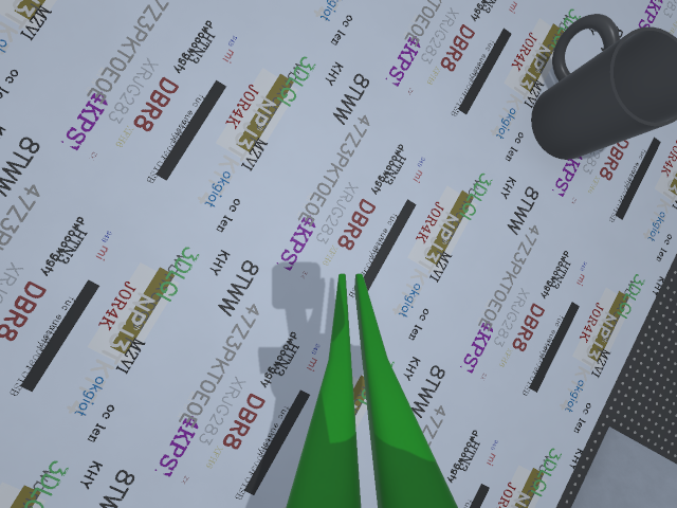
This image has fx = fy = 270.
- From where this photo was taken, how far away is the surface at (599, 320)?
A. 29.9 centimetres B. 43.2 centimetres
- A
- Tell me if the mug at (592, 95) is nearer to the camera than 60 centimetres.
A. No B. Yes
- B
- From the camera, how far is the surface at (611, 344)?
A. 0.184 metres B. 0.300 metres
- B
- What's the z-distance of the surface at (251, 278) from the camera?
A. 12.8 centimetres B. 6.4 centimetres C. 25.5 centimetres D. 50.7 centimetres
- C
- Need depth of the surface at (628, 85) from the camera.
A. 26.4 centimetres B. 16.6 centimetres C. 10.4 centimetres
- A
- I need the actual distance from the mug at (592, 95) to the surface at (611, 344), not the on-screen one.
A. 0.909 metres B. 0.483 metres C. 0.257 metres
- C
